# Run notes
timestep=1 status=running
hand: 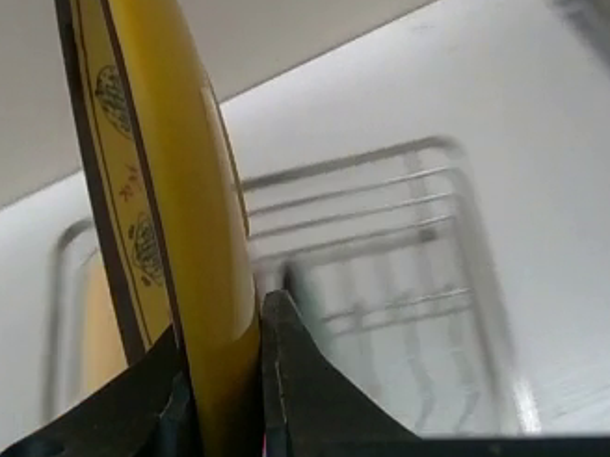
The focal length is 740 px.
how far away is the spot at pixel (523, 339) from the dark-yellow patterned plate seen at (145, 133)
Approximately 47.4 centimetres.
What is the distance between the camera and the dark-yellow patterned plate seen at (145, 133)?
About 10.0 centimetres.
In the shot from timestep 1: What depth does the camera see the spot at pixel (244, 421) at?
Around 8.3 centimetres.
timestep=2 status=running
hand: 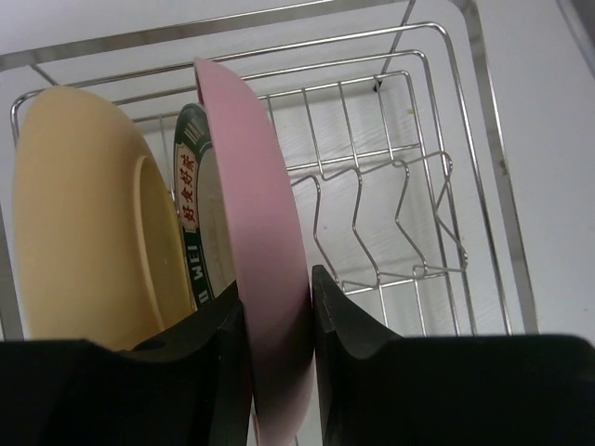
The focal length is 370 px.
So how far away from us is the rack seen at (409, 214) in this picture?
It's roughly 32.8 centimetres from the lens.
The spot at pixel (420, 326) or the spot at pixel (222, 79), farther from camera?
The spot at pixel (420, 326), it's more distant.
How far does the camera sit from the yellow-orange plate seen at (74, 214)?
The yellow-orange plate seen at (74, 214) sits about 13.2 centimetres away.
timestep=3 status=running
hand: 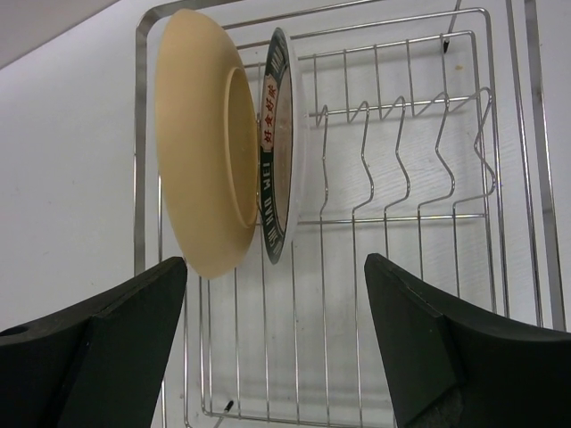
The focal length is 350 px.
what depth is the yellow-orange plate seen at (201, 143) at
The depth is 19.5 centimetres.
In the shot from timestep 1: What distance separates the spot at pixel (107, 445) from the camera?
Close to 7.4 centimetres.
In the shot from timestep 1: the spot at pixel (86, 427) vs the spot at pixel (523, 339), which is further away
It's the spot at pixel (523, 339).
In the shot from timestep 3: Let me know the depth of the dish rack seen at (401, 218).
Roughly 34.3 centimetres from the viewpoint.
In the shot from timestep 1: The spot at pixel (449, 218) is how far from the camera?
It's 58.6 centimetres away.
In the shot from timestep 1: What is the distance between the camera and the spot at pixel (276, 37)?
67.0 centimetres.
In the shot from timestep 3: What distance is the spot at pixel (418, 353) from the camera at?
The depth is 9.0 centimetres.
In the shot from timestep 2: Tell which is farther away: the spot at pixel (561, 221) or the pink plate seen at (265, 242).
The spot at pixel (561, 221) is more distant.
